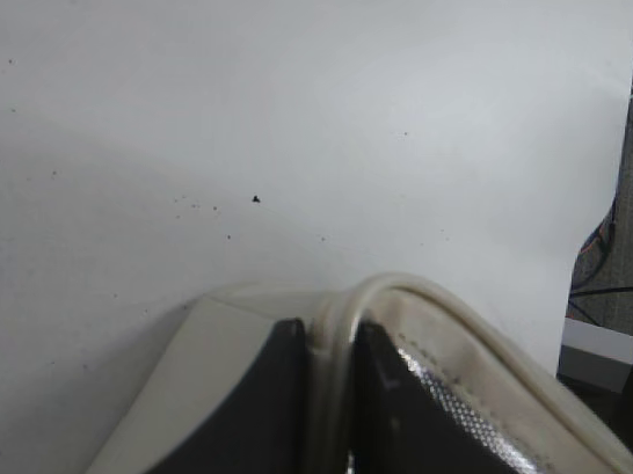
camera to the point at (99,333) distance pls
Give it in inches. It's roughly 9.0 inches from the lens.
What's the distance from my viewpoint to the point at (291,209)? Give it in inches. Its depth is about 10.6 inches.
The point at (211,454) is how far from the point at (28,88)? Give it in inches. ~8.0 inches
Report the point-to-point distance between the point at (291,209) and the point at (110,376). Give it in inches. I'd say 4.1 inches.
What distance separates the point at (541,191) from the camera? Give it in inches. It's 13.2 inches away.
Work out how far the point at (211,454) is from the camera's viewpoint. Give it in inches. It's about 2.9 inches away.
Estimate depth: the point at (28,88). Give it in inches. Roughly 8.9 inches from the viewpoint.
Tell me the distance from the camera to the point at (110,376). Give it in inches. Somewhere near 9.0 inches.
